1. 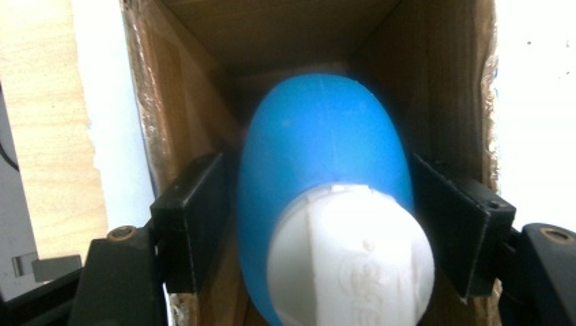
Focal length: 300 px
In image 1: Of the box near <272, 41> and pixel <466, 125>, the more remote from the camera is the box near <272, 41>.
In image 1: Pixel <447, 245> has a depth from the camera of 7.6 centimeters.
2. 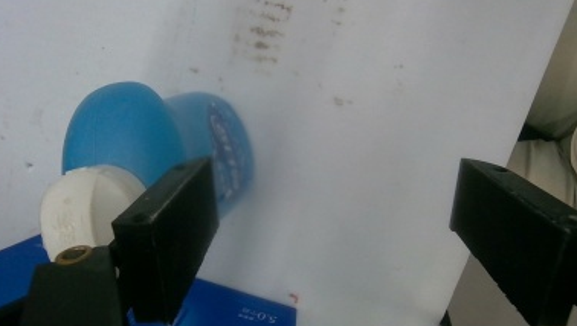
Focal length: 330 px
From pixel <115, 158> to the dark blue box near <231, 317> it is 19.8 centimeters.
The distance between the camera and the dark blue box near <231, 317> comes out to 27.4 centimeters.
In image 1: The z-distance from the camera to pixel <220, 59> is 16.1 centimeters.
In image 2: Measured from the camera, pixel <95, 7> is 28.1 centimeters away.
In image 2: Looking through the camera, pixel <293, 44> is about 27.8 centimeters away.
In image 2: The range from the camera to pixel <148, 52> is 28.4 centimeters.
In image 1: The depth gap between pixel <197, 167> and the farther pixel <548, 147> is 16.5 centimeters.
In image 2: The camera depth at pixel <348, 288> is 30.8 centimeters.
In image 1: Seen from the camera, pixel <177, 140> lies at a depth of 8.0 centimeters.
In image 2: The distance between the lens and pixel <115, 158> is 12.6 centimeters.
